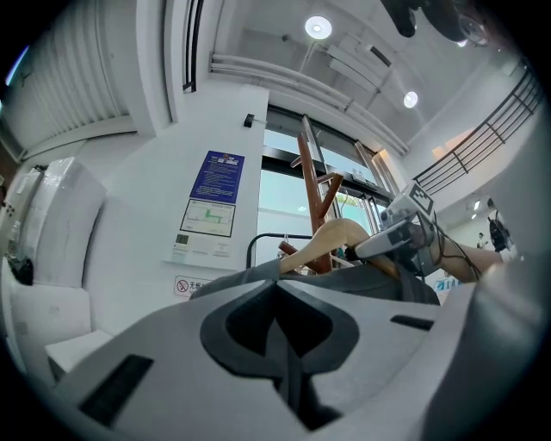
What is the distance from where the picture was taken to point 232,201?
0.805m

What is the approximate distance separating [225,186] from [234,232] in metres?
0.332

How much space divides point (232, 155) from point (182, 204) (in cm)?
54.6

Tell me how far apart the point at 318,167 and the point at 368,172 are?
197.6 cm

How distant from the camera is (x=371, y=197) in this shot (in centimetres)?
196.3

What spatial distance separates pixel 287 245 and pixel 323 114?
3701mm

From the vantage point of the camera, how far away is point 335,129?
292.4 centimetres

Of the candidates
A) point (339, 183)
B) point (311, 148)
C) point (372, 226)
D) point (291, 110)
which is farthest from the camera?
point (291, 110)

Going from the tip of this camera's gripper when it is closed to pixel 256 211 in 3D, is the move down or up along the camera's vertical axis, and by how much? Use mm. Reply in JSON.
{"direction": "up", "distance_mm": 97}

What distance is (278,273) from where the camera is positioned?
17.1 cm

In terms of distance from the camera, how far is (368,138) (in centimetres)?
304.8

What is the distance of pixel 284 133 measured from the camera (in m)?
2.158

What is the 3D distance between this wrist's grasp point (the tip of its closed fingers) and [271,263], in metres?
0.073

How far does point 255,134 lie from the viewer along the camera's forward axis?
3.873 ft

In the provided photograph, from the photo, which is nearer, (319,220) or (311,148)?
(319,220)

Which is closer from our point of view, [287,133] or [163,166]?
[163,166]

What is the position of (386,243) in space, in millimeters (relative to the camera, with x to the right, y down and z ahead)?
(158, 36, 149)

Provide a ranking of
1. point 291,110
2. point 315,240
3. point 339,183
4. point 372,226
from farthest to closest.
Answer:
point 291,110
point 372,226
point 339,183
point 315,240

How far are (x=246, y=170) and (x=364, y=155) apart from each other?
353.4 centimetres

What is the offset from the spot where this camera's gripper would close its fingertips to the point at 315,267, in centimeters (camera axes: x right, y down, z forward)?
(6.8, 3.9, 11.8)

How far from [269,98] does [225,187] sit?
2893mm

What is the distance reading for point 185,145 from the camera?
2.923 ft

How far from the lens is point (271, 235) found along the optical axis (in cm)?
78.6

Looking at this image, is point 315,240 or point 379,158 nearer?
point 315,240

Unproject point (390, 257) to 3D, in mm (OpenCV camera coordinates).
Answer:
(181, 62, 160)

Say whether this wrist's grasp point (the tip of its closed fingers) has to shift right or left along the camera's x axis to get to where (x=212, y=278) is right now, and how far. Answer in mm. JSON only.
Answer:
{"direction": "left", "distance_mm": 345}

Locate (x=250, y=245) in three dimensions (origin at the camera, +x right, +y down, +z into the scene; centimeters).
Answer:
(-14.1, 15.9, 72.8)
